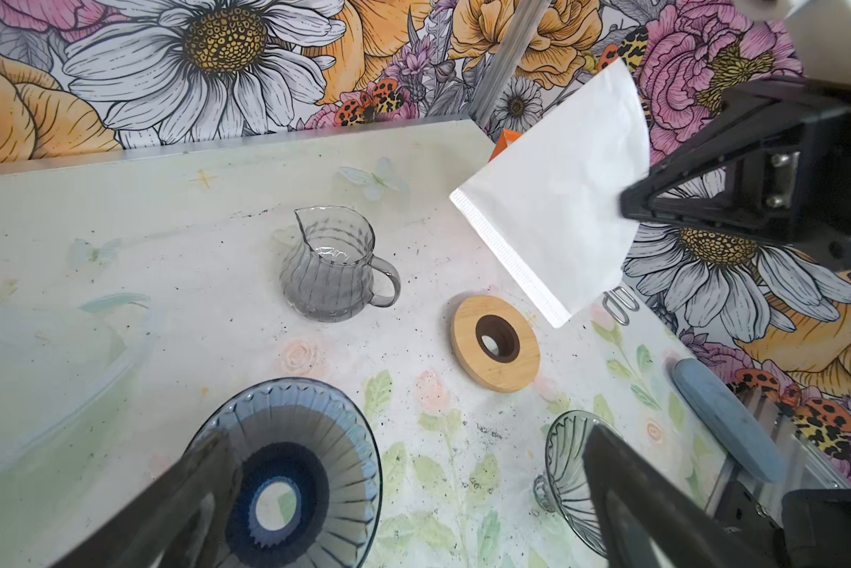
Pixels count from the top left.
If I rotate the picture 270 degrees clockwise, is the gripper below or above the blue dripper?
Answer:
above
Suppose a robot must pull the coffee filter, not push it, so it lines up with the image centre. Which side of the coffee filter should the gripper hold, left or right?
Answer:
left
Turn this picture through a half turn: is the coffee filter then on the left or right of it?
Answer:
left
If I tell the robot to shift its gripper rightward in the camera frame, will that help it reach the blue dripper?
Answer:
no
